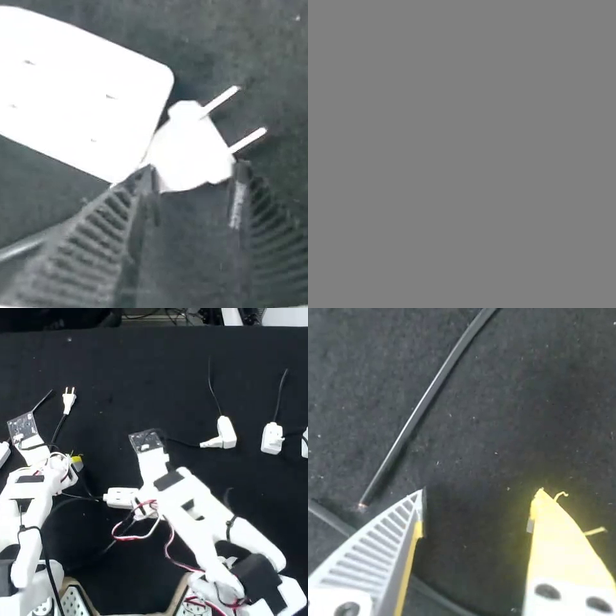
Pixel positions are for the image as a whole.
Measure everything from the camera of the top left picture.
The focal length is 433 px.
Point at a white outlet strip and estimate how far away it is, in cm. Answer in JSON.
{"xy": [60, 97], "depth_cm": 11.0}
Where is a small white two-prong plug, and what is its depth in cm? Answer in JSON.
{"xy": [190, 150], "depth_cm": 11.7}
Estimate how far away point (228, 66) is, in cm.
11.5
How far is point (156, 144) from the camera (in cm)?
11.7
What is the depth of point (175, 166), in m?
0.119
